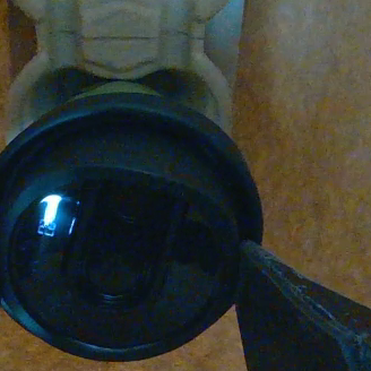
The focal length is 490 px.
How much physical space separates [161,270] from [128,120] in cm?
4.3

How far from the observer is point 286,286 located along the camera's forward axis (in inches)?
4.11

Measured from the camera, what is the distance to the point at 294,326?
0.096 m

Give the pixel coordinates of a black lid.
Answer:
(121, 217)

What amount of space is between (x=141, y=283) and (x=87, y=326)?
21 millimetres

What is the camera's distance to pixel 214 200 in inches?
5.08

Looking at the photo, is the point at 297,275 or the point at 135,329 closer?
the point at 297,275

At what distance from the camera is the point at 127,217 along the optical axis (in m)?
0.135

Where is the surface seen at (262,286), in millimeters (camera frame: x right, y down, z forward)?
(17, 24, 117)

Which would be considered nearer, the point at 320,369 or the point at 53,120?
the point at 320,369

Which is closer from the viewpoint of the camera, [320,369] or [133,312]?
[320,369]

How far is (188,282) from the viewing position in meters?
0.139

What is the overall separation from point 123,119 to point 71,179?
0.023 metres

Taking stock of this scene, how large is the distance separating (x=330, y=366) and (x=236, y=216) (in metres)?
0.064

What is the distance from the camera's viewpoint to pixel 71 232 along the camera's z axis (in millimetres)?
133

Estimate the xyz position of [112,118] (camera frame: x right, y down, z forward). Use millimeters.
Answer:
(-20, -19, 134)

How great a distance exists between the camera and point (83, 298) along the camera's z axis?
0.452 ft

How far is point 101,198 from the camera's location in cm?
13.2
